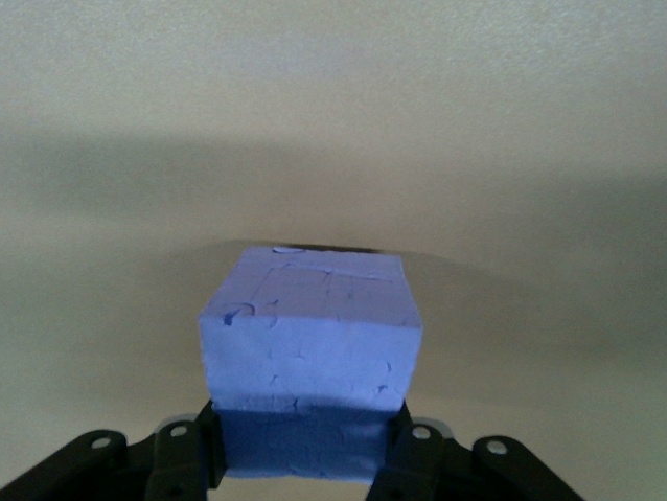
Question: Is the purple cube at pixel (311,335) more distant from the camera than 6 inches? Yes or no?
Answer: no

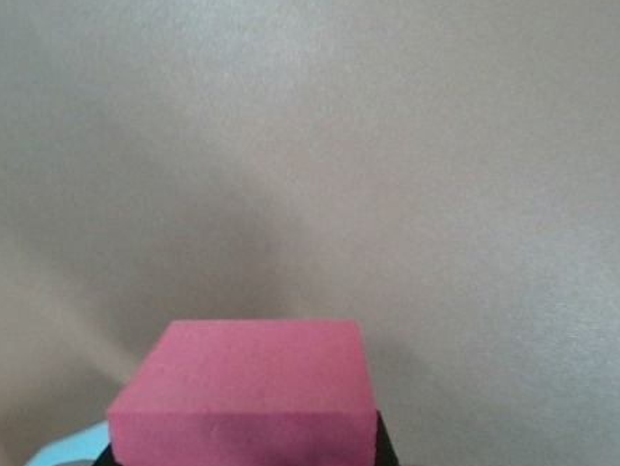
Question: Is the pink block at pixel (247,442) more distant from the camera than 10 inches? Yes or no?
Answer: no

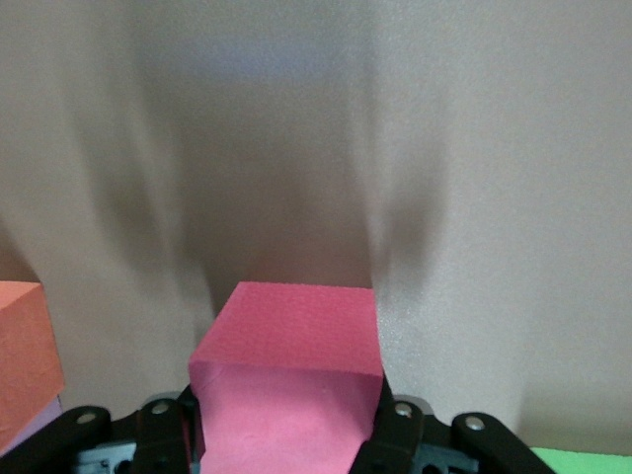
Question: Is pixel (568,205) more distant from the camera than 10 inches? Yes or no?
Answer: no

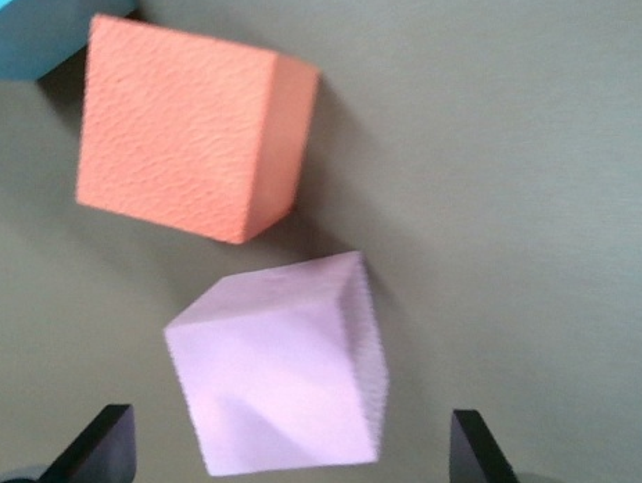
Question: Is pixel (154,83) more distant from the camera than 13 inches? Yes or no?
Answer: no

